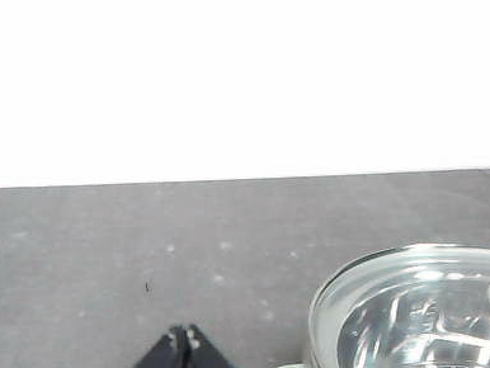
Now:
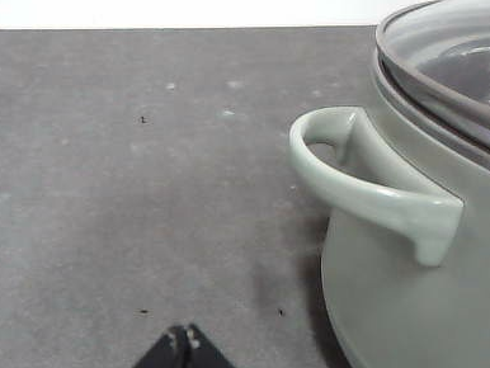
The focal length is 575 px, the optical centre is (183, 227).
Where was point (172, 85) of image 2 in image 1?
[171, 248]
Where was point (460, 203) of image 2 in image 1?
out of view
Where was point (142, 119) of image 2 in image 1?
[147, 287]
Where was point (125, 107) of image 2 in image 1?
[131, 273]
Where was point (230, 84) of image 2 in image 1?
[221, 245]
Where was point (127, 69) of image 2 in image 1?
[133, 230]
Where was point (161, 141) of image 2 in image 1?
[162, 311]
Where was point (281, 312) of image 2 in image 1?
out of view
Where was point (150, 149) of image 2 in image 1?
[153, 320]
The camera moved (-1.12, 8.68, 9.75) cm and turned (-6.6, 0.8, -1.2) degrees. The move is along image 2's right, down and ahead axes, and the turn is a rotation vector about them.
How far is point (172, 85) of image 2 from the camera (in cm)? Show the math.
Match in image 1: (171, 248)
Lens distortion: small
Without the rotation = (171, 248) rotated by (6.6, -0.8, 1.2) degrees = (163, 181)
Shift in y = 181 - 85 = 96 px
Pixels from centre = 181 - 227 = -46 px
Depth = (focal length * move down - pixels from centre * move ahead) / shift = (575 * 8.68 - (-46) * 9.75) / 96 = (4991 - (-448.5)) / 96 = 5439.5 / 96 = 56.7 cm
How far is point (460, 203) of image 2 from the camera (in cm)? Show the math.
Match in image 1: out of view, so can't triangulate
Depth: about 17.3 cm
